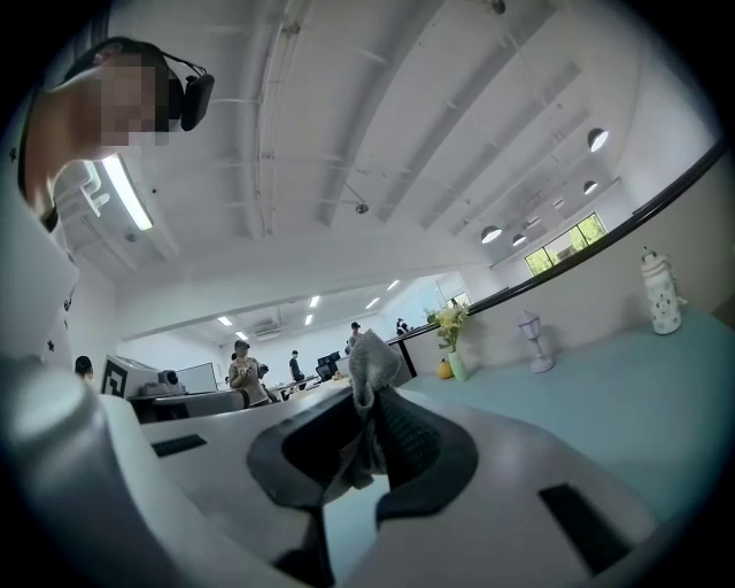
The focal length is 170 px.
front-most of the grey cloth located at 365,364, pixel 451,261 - the grey cloth located at 365,364
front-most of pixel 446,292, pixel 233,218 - pixel 233,218
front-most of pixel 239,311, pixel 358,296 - pixel 239,311
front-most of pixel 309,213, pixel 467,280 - pixel 309,213
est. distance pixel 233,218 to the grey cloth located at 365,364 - 316 centimetres
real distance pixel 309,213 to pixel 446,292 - 436 centimetres
